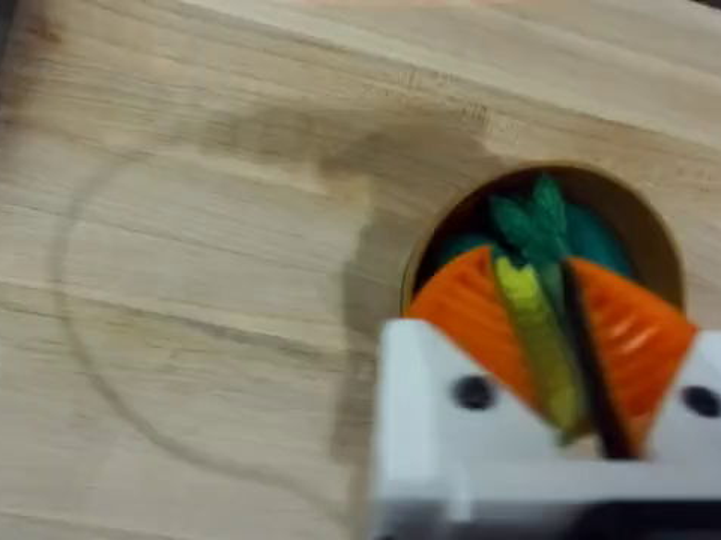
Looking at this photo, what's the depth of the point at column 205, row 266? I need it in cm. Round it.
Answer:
About 34 cm.
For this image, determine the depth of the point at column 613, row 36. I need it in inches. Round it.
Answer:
About 14 in.
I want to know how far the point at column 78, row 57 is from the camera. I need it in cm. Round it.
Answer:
About 34 cm.
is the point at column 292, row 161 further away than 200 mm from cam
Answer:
Yes.
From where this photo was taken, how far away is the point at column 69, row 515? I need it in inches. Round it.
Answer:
About 13 in.
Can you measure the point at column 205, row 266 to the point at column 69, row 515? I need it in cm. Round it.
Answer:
About 17 cm.
